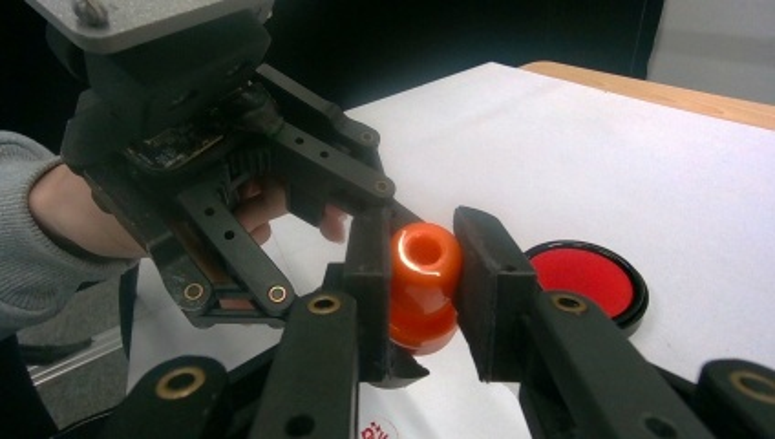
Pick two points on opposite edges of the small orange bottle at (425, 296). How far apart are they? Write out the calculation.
True span ~ 3.1 cm
Endpoints: (424, 354), (427, 224)
Apparent span = sqrt((427 - 424)**2 + (354 - 224)**2) = 130 px
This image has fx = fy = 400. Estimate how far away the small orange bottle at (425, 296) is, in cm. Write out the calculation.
Depth = focal length * true span / apparent span = 400 * 3.1 / 130 = 9.5 cm
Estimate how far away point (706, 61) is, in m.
1.39
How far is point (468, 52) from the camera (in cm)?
82.0
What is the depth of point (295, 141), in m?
0.14
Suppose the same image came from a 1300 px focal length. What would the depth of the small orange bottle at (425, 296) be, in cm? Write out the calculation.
Depth = focal length * true span / apparent span = 1300 * 3.1 / 130 = 31.0 cm
